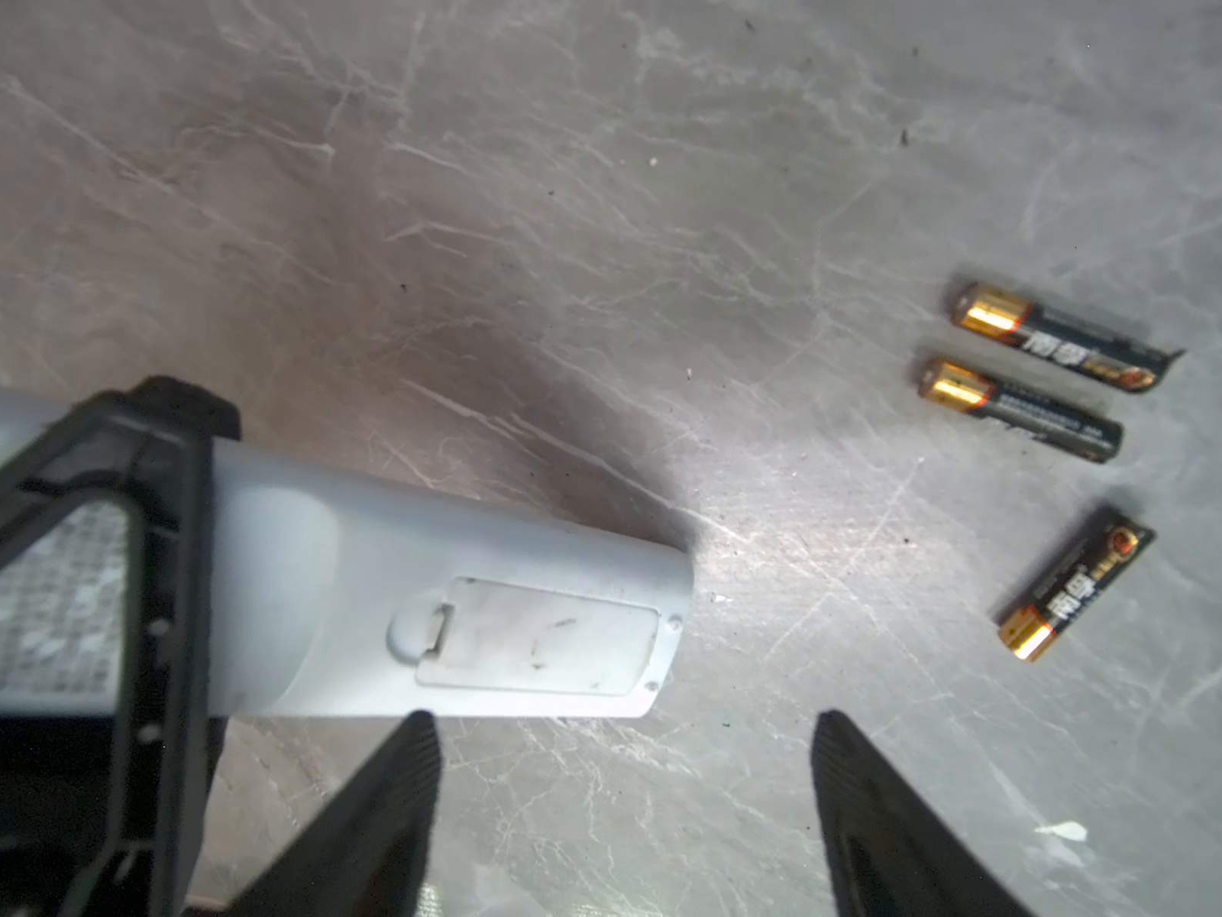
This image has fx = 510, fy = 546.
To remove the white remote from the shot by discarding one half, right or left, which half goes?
Left
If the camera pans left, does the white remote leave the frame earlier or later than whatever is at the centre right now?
Later
